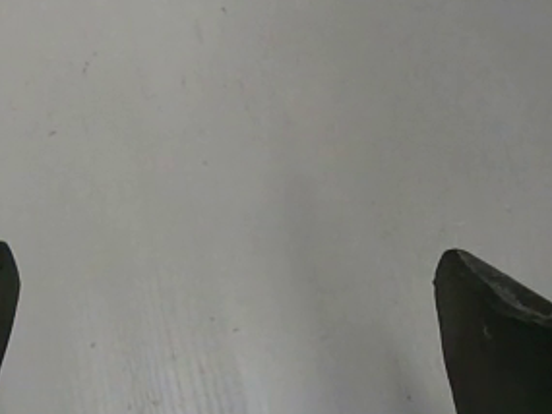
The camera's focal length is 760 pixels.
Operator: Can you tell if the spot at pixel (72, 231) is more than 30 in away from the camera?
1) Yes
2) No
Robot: 2
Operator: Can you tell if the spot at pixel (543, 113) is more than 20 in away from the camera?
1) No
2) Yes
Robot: 1
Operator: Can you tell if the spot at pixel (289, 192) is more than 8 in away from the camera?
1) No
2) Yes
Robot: 2
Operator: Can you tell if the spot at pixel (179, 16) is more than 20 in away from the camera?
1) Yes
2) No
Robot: 2
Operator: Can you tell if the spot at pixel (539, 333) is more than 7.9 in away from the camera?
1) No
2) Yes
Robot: 1
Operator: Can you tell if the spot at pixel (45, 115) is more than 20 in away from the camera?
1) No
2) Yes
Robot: 1
